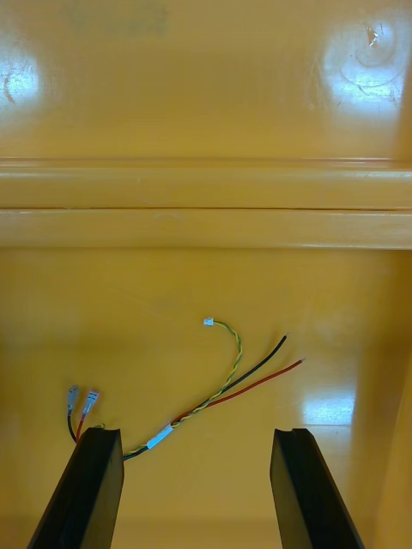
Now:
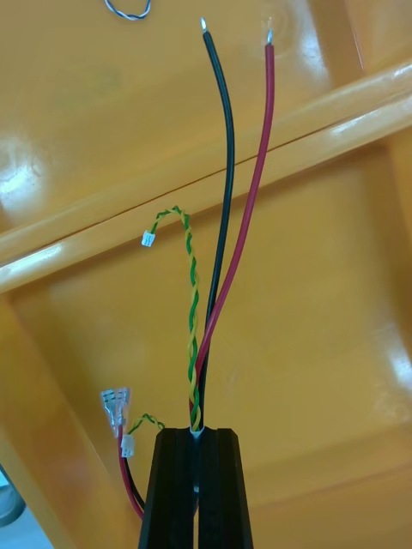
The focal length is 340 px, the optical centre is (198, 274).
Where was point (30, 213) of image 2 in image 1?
out of view
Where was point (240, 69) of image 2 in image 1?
[314, 80]
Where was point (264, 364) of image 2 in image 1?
[202, 421]
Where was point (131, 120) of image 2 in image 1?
[157, 84]
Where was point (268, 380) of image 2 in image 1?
[199, 437]
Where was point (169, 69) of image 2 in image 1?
[230, 40]
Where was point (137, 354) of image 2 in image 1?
[60, 362]
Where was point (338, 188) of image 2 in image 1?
[362, 265]
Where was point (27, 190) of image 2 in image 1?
out of view
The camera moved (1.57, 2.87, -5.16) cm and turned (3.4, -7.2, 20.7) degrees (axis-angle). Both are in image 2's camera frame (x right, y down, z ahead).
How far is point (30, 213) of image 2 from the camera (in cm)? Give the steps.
In image 1: out of view, so can't triangulate
Depth ≈ 25.2 cm
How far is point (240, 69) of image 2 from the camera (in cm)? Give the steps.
In image 1: (314, 80)
Lens distortion: small
Without the rotation = (314, 80) rotated by (-3.4, 7.2, -20.7) degrees = (283, 63)
Parallax in x = 283 - 240 = 43 px
Pixels from centre = 283 - 198 = 85 px
Depth = (focal length · move right - pixels from centre · move ahead) / parallax = (340 · 1.57 - 85 · (-5.16)) / 43 = (533.8 - (-438.6)) / 43 = 972.4 / 43 = 22.6 cm
